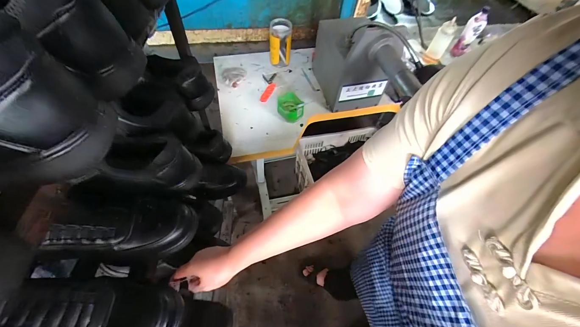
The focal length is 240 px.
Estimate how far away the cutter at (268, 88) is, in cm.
97.3
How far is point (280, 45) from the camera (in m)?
0.962
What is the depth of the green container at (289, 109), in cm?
87.9
